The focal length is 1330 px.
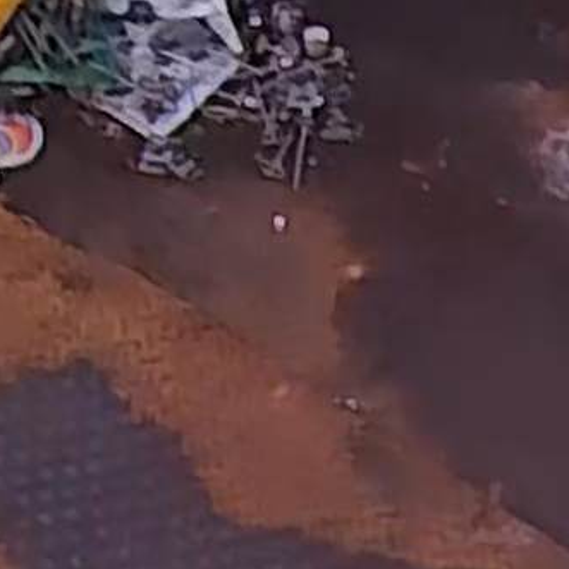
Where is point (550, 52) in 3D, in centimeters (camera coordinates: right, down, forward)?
(33.1, -28.8, 165.5)

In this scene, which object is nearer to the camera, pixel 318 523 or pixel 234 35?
pixel 318 523

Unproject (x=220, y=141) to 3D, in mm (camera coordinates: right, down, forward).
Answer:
(-73, -165, 1579)

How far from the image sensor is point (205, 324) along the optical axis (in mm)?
1488

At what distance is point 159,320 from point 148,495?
0.663ft

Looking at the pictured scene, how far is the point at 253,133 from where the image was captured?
5.208 feet

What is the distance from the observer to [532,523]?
1398mm

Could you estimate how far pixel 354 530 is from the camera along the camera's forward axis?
4.504ft

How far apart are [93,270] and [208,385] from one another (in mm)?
183

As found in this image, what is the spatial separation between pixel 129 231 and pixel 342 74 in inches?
12.63

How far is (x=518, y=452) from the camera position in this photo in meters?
1.44

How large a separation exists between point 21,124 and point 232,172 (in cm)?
24.1

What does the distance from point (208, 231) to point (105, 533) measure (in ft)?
1.21

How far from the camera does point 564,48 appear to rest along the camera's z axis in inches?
65.37

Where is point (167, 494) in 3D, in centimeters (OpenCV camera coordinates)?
(-12.2, 21.9, 139.3)

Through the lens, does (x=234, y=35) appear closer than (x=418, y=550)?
No

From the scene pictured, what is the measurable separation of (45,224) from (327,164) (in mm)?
329

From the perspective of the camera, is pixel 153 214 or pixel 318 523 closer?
pixel 318 523

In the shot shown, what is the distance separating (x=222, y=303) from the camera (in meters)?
1.50

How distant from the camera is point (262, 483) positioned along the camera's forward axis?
4.593 feet

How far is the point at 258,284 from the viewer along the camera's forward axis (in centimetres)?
151.1
